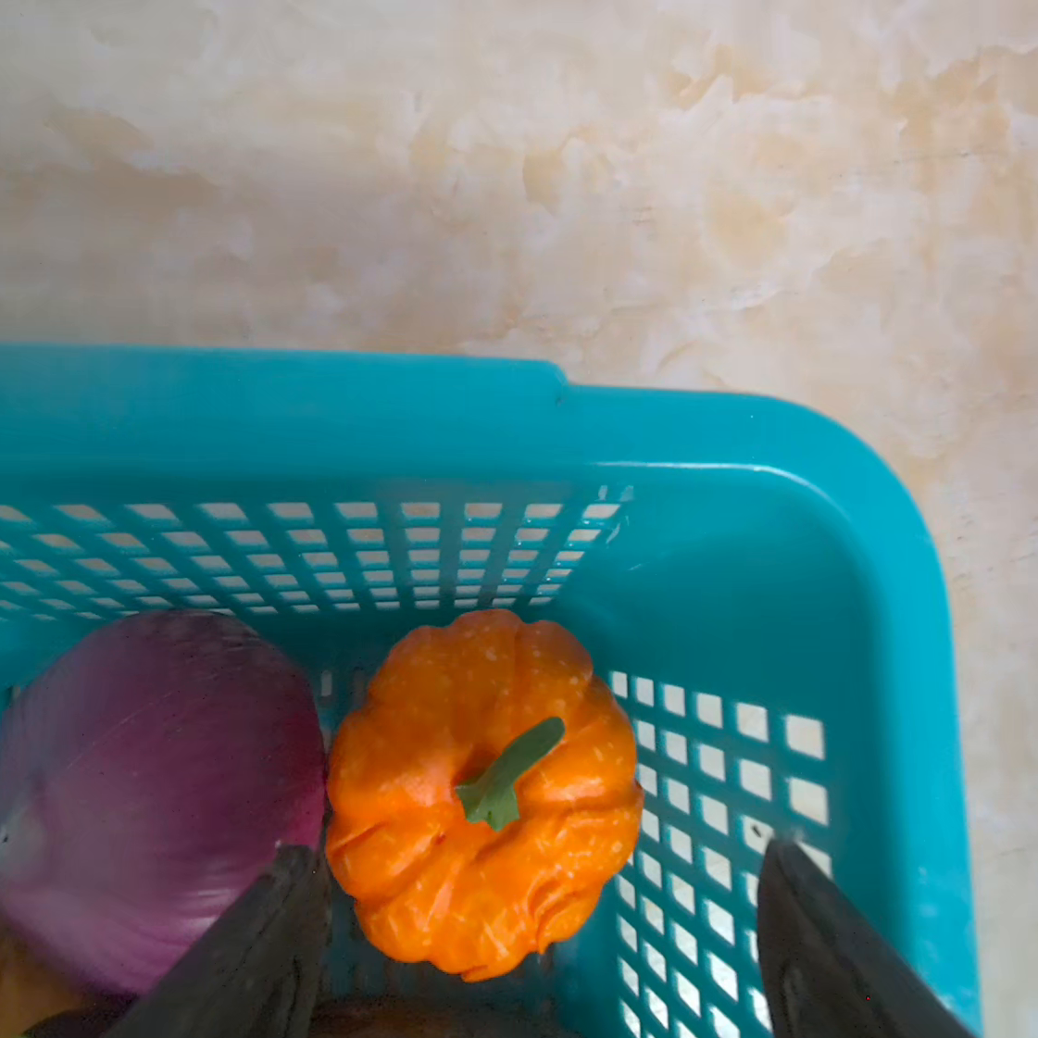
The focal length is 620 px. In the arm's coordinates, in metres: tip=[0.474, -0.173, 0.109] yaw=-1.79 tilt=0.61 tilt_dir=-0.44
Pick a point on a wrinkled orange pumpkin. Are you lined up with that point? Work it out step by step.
Wrinkled orange pumpkin: pixel (471, 877)
Spot straight below the gripper: (502, 812)
Gap right in the picture ≈ -0.006 m
Gap up in the picture ≈ -0.013 m
Picture right, in the arm's axes = (cos(yaw), sin(yaw)) = (cos(-1.79), sin(-1.79)) = (-0.217, -0.976)
Picture up, in the arm's axes = (-sin(yaw), cos(yaw)) = (0.976, -0.217)
Move = gap right × picture right + gap up × picture up = -0.006 × (-0.217, -0.976) + (-0.013) × (0.976, -0.217) = (-0.011, 0.009) m
New position = tip + move = (0.474, -0.173) + (-0.011, 0.009) = (0.463, -0.164) m
Distance to move = √((-0.011)² + 0.009²) = 0.014 m
Lined up (within 0.02 m)? 0.014 < 0.02, so yes
